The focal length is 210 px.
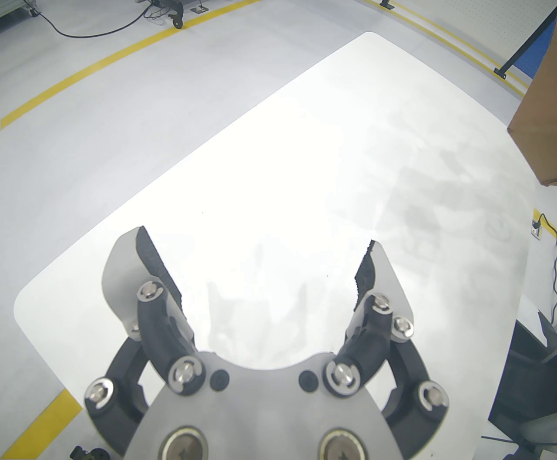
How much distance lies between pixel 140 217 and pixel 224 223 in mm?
113

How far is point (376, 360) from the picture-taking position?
0.065 metres

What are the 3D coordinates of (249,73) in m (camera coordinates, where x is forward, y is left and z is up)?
(1.365, 0.113, 1.079)

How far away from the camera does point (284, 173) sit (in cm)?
34.3

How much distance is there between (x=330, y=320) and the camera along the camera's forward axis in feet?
0.880

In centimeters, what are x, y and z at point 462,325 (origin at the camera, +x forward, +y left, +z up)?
(29.4, -29.6, -13.8)

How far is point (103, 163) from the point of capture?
986 mm

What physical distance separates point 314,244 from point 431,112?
1.542 ft

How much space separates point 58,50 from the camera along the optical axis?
4.180 feet

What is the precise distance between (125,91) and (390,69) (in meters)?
1.403

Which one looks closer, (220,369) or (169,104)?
(220,369)

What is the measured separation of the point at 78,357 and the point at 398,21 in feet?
11.067

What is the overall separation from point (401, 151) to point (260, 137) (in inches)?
11.16

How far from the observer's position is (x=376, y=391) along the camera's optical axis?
0.245 m

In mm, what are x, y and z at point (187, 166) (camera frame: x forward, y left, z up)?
(318, 121, 103)

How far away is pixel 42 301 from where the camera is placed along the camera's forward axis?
22.2 cm

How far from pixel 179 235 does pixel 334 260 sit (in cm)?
21.9

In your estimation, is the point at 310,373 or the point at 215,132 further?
the point at 215,132

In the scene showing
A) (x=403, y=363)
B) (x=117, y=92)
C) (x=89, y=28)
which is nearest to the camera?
(x=403, y=363)

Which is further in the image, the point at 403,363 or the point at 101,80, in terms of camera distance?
the point at 101,80

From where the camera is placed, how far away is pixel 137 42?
1369mm

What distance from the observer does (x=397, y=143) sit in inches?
16.18

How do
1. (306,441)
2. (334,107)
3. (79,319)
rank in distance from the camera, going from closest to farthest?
(306,441) → (79,319) → (334,107)
